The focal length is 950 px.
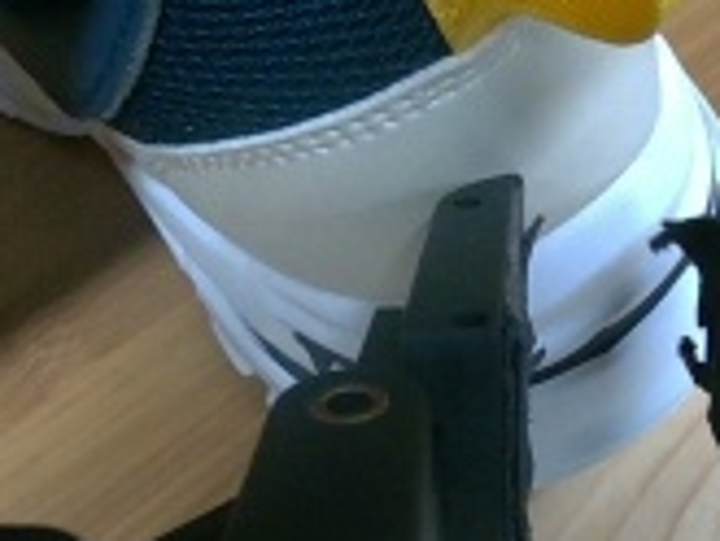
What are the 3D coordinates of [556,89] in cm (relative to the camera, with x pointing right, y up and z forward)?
(2.4, 2.2, 11.4)

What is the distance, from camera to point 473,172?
11.9 centimetres

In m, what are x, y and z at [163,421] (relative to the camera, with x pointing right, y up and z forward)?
(-0.032, -0.025, 0.168)

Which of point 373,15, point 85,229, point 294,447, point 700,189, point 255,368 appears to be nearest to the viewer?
point 294,447

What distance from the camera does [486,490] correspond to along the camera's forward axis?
0.276 feet

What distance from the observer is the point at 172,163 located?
0.419ft

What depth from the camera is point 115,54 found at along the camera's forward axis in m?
0.115

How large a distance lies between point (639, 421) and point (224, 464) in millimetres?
68

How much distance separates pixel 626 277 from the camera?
13.1cm

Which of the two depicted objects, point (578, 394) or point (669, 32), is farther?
point (669, 32)

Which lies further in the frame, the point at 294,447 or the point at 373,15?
the point at 373,15

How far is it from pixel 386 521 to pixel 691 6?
0.147 m

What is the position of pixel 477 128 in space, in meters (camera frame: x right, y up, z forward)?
(0.014, 0.017, 0.112)

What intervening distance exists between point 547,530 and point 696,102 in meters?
0.071

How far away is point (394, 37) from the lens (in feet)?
0.352

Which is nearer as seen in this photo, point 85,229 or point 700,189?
point 700,189

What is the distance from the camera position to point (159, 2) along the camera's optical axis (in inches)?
4.29

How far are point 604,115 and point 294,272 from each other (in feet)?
0.161

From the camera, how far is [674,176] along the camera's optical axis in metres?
0.130

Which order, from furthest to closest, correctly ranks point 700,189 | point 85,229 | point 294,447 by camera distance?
point 85,229, point 700,189, point 294,447

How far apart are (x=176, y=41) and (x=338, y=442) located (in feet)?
0.190

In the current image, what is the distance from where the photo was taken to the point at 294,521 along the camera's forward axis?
0.214 feet

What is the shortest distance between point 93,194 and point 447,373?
0.412 feet
